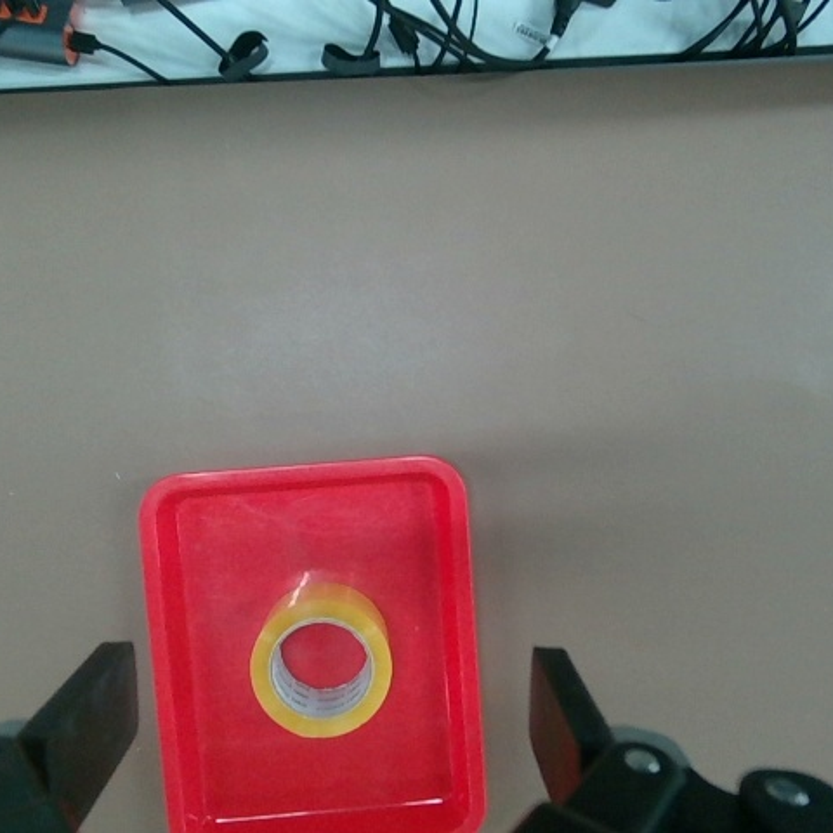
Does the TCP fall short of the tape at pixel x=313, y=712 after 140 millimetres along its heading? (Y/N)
Y.
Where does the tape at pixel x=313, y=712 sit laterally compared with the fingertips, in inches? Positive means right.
-1.7
